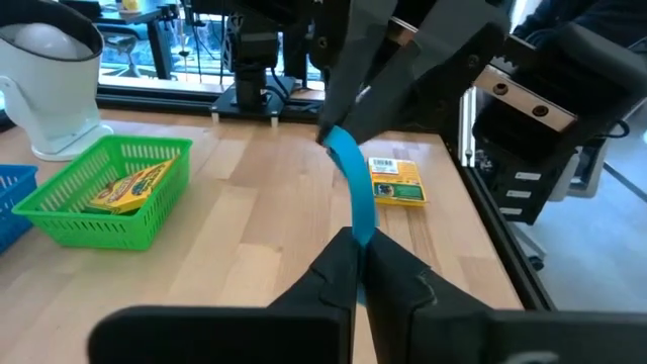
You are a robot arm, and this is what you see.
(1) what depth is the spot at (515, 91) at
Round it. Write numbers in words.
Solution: Fifteen centimetres
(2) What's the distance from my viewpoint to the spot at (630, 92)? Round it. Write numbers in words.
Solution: Thirteen centimetres
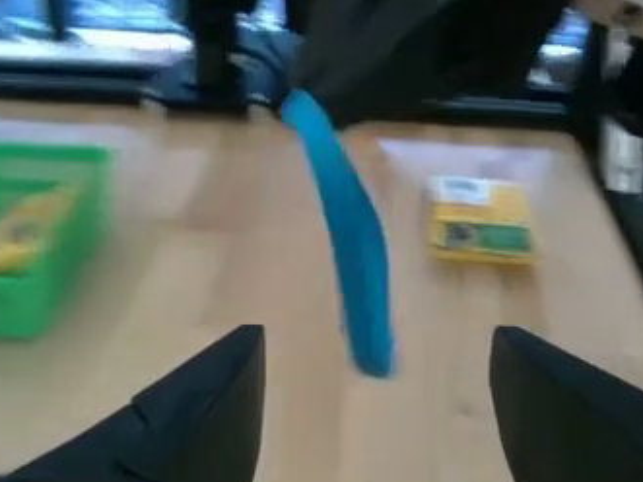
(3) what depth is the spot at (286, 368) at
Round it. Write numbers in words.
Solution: Thirty-six centimetres
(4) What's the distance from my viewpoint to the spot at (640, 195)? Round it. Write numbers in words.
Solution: Fifty-two centimetres
